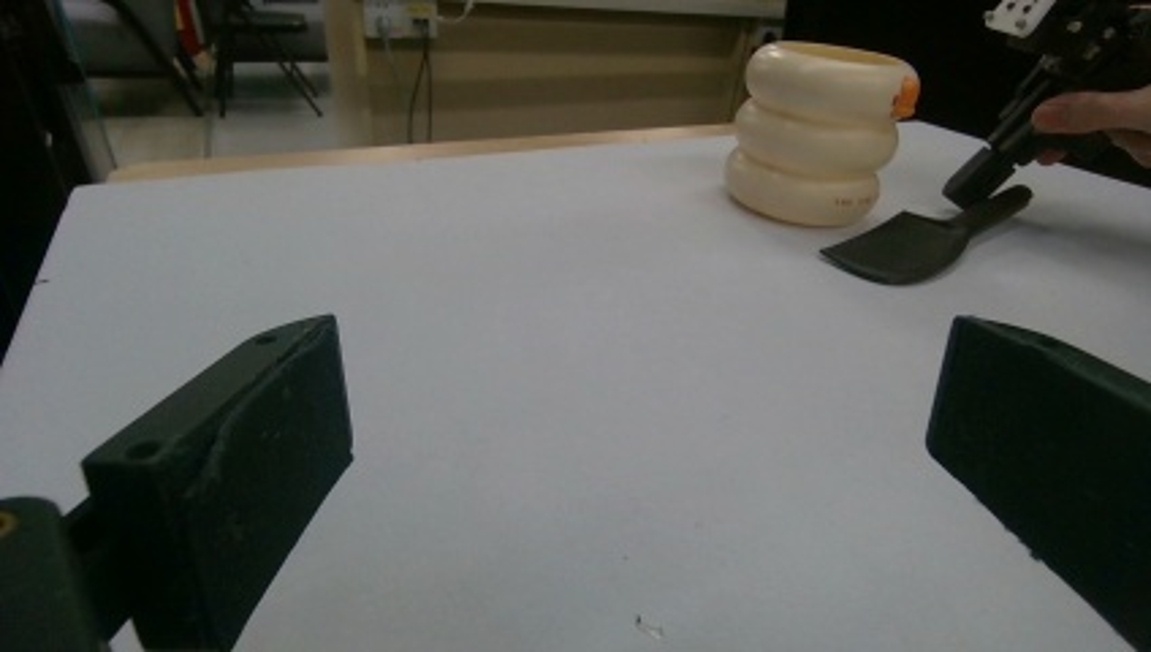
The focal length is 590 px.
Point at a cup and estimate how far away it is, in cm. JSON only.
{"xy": [832, 93], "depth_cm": 34.0}
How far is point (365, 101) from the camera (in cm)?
149.4
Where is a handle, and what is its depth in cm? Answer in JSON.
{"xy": [989, 210], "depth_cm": 40.5}
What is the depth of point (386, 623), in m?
0.146
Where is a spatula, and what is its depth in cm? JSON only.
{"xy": [913, 245], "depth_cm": 35.8}
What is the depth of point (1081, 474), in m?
0.072
